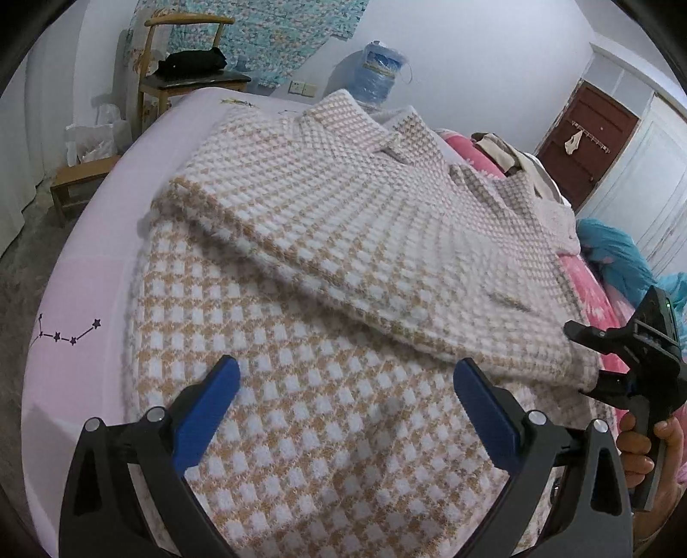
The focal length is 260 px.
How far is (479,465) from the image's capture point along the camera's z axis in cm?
10.0

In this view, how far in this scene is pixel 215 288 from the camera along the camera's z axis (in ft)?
0.401

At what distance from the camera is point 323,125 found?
0.287 m

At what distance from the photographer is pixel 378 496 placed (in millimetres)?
87

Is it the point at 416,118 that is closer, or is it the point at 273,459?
the point at 273,459

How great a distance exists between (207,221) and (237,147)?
0.088 meters

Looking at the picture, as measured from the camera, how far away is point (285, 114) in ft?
1.117

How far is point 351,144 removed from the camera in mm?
285

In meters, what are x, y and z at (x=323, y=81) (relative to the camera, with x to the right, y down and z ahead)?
(-0.128, -1.296, 1.271)

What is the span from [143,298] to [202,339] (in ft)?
0.119

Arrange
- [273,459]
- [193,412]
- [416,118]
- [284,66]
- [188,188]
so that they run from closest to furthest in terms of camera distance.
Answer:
[193,412], [273,459], [188,188], [416,118], [284,66]

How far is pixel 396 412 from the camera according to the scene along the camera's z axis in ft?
0.379

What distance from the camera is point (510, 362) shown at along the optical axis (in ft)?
0.460

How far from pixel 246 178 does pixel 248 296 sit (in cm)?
8.2

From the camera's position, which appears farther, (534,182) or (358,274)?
(534,182)

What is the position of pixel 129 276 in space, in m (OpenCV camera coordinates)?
(-0.119, -0.007, 0.110)

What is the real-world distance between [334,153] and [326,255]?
0.563 ft

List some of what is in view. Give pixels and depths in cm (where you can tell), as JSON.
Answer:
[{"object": "wooden chair", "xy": [187, 82]}, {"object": "pink bed", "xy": [73, 301]}, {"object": "small stool", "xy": [82, 180]}, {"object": "brown door", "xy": [593, 142]}, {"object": "large beige-and-white checked knit cardigan", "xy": [326, 326], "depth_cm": 13.4}, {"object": "water bottle", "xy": [378, 69]}]
